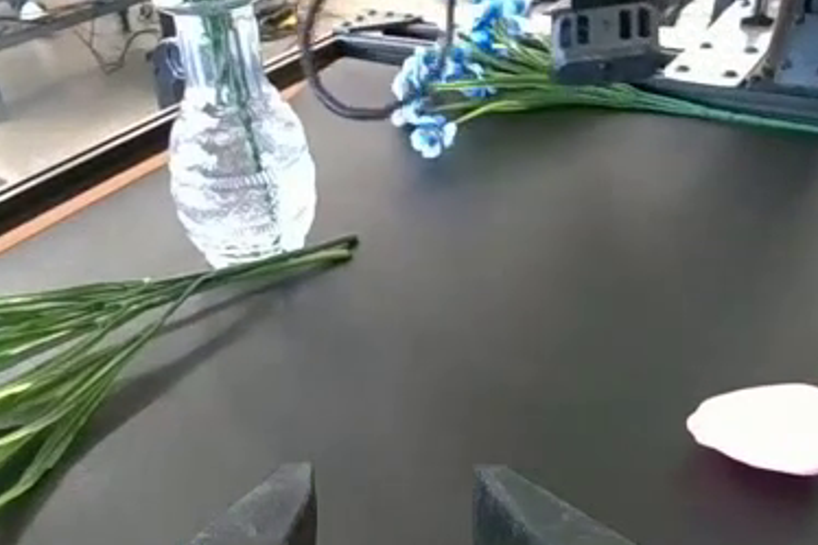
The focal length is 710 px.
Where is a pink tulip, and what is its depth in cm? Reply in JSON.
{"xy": [777, 427], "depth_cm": 23.4}
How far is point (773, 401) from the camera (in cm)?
23.8
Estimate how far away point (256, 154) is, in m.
0.34
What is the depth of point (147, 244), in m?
0.41
